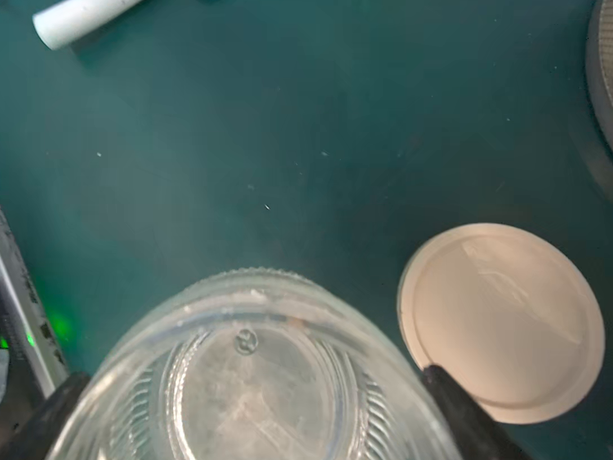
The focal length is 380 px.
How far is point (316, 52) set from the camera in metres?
0.239

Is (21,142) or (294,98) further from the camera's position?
(21,142)

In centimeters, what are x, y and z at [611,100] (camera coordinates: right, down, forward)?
(14.6, -6.1, 20.7)

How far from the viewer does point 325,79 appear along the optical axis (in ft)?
0.774

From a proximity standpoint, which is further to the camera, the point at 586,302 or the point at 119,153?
the point at 119,153

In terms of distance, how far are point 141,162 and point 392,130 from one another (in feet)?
0.542

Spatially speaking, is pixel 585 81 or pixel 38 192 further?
pixel 38 192

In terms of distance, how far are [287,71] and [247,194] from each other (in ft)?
0.261

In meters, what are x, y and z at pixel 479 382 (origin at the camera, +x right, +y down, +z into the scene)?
(0.073, 0.061, 0.192)

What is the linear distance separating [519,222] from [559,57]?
8.8 centimetres

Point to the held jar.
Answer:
[255, 414]

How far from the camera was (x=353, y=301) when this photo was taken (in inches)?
8.68

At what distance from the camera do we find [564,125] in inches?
8.58

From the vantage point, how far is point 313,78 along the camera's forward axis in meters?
0.237

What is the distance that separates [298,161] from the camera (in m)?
0.232

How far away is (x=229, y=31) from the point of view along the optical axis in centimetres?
24.9

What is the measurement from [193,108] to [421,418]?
21.7 centimetres

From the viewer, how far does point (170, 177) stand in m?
0.241
